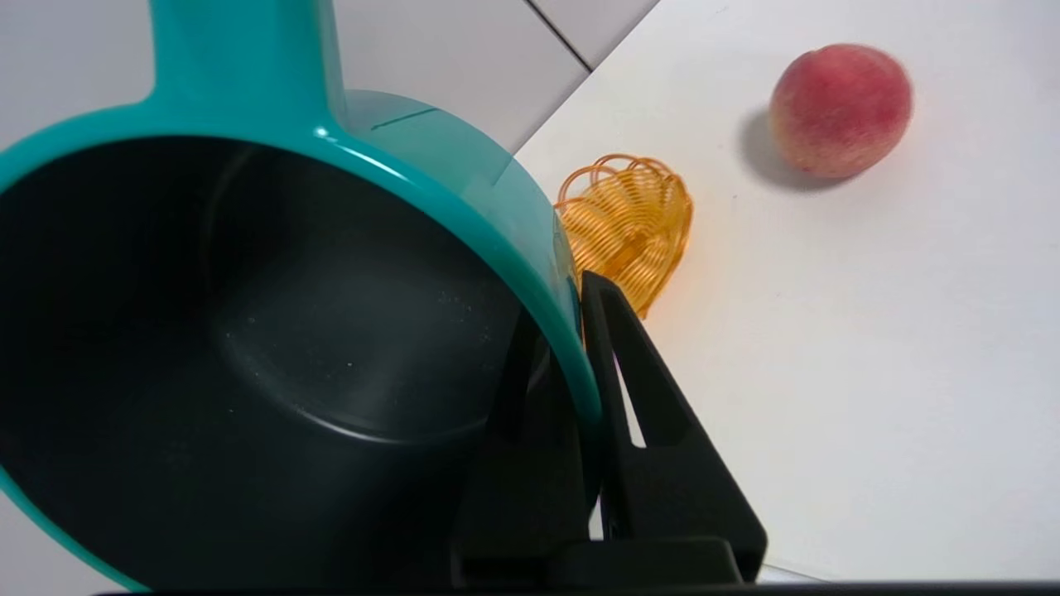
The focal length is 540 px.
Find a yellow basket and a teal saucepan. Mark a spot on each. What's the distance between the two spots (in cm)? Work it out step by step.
Yellow basket: at (627, 218), depth ≈ 39.9 cm
Teal saucepan: at (229, 369), depth ≈ 10.8 cm
Offset in the image plane ≈ 15.5 cm
Depth offset = 39.9 - 10.8 = 29.1 cm
Straight-line distance = √(offset in the image plane² + depth offset²) = √(15.5² + 29.1²) = 33.0 cm
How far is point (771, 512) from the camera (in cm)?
32.9
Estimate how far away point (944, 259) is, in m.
0.303
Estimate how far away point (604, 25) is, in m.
0.446
